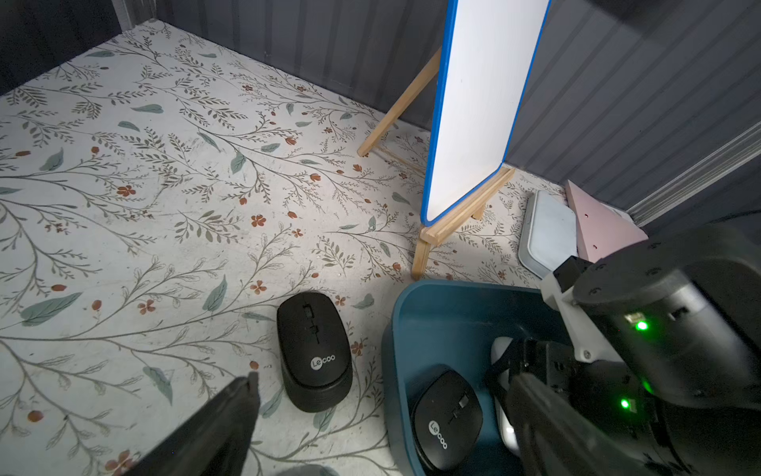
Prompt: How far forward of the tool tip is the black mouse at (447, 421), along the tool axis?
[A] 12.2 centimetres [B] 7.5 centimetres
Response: B

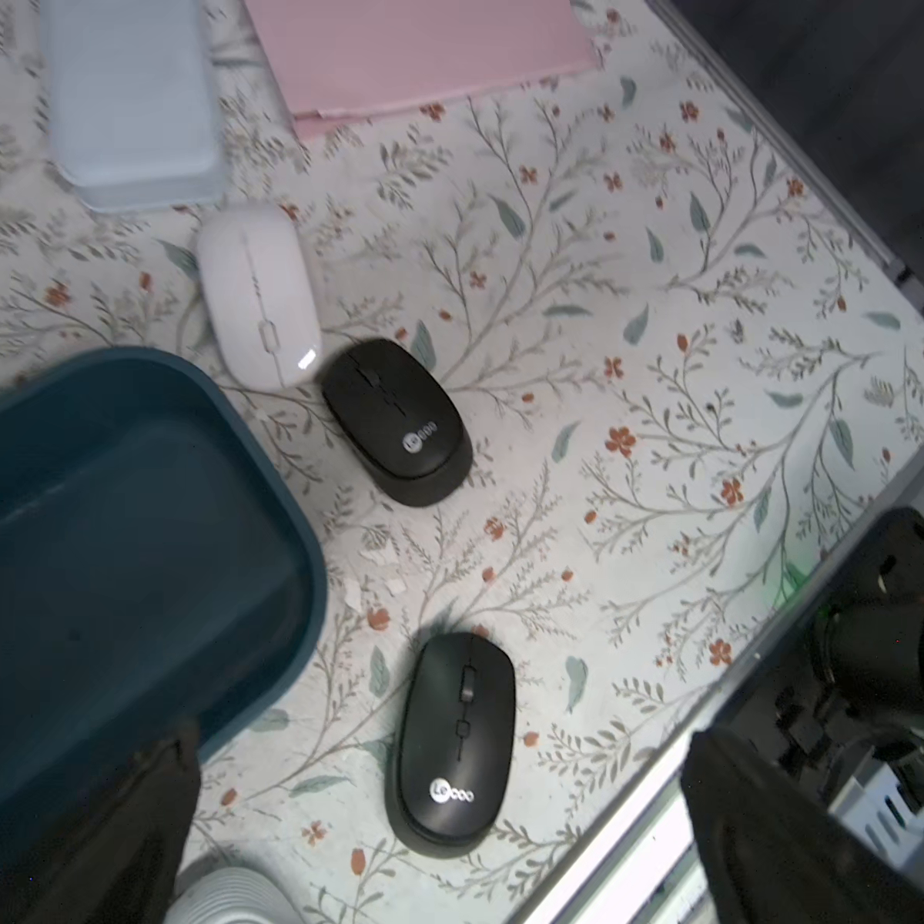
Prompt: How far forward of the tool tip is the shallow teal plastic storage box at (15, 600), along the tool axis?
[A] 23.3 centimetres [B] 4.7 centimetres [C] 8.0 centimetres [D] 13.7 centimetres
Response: D

